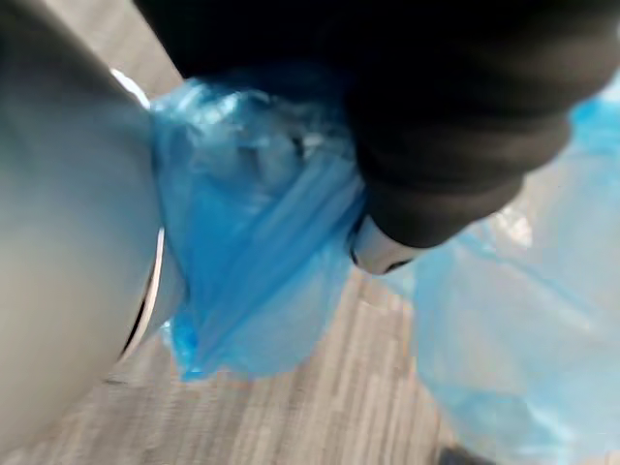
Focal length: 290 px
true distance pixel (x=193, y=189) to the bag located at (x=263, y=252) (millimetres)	28
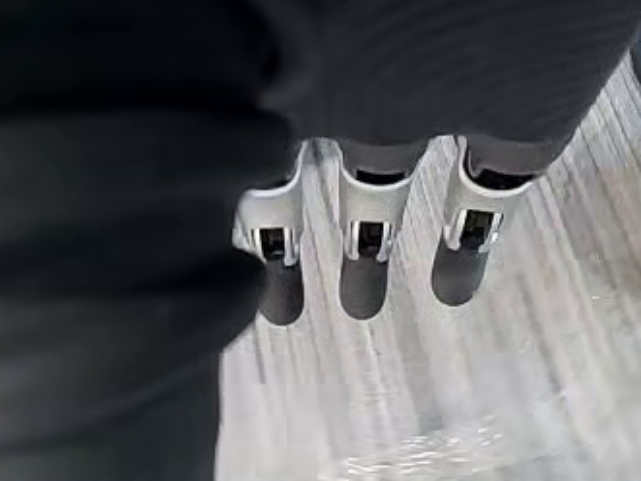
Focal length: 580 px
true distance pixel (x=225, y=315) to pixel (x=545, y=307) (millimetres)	580
